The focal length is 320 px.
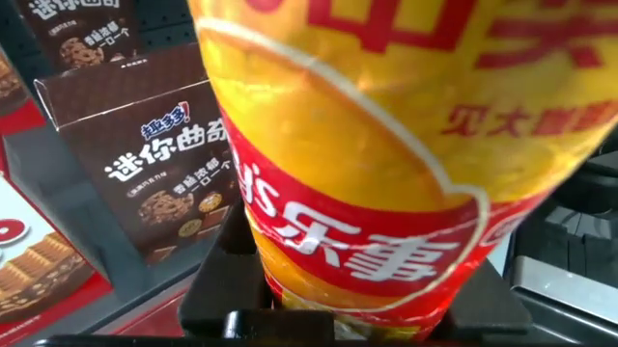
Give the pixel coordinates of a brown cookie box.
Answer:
(154, 154)

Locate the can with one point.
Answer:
[386, 145]

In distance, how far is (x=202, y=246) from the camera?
0.856 feet
